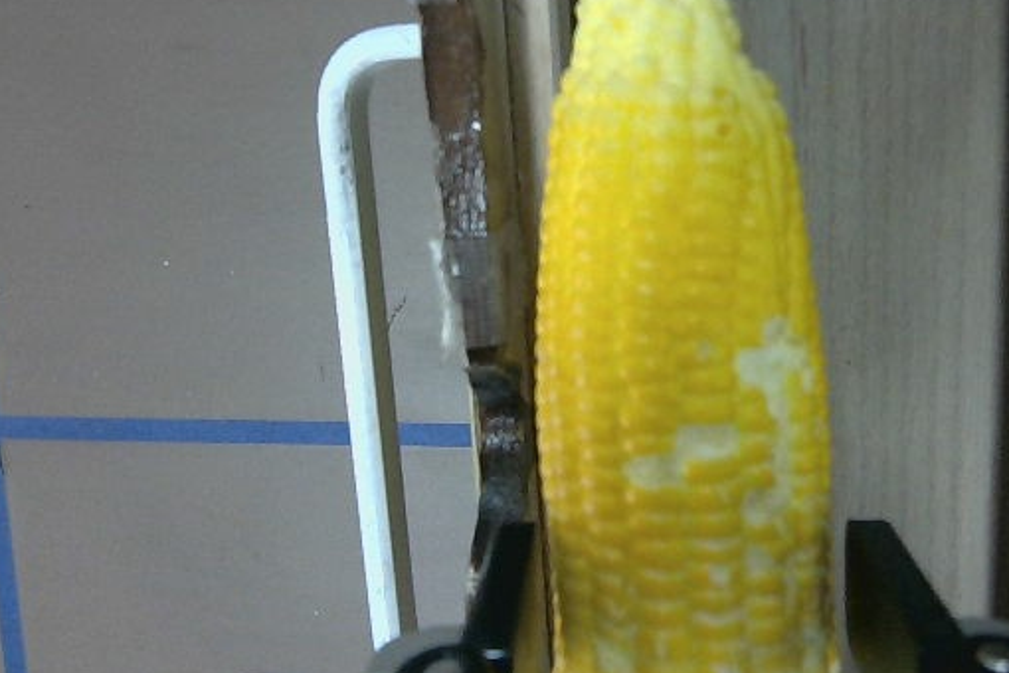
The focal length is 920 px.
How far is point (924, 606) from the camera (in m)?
0.119
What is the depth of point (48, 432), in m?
0.378
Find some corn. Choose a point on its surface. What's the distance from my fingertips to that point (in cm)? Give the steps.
Where the fingertips would meet: pixel (689, 572), depth ≈ 16.0 cm
Corn: pixel (681, 359), depth ≈ 12.6 cm
Forward = object depth - fingertip depth = 12.6 - 16.0 = -3.4 cm
Right of the fingertips ≈ -0.4 cm
Down from the fingertips ≈ -4.1 cm
Distance = √(forward² + right² + down²) = √((-3.4)² + (-0.4)² + (-4.1)²) = 5.3 cm
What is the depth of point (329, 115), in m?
0.202
